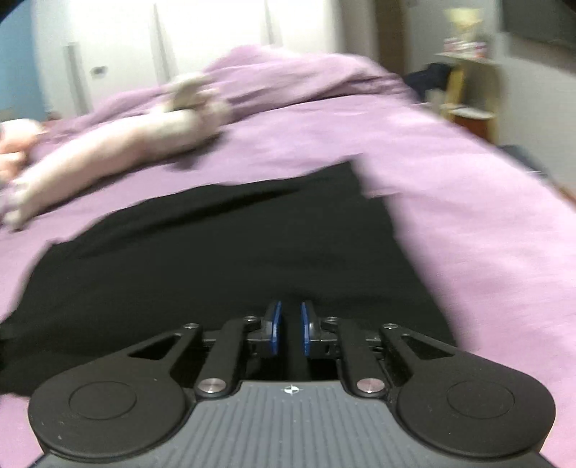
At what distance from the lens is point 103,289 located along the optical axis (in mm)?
200

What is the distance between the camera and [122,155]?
1.499ft

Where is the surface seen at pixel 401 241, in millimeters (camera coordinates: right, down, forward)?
(85, -1, 198)

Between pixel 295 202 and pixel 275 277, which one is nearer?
pixel 275 277

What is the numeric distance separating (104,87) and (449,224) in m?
2.367

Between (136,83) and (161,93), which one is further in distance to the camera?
(136,83)

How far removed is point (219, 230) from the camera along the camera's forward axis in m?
0.245

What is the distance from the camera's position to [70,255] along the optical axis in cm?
25.7

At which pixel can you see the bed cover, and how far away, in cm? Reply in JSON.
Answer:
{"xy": [468, 234], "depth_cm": 20.0}

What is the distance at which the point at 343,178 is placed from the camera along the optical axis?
0.284 metres

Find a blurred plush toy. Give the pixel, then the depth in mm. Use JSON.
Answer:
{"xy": [126, 143], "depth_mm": 446}

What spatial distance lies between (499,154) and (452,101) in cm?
153.9

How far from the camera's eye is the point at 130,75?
57.74 inches

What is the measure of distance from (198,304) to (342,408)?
15.1 centimetres

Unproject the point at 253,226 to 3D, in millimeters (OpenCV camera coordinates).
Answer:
(-35, -16, 243)

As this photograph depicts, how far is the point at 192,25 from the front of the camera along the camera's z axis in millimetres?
1351

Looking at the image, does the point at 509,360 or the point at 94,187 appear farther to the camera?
the point at 94,187

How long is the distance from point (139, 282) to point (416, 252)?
230mm

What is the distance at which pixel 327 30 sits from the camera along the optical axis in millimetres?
1509
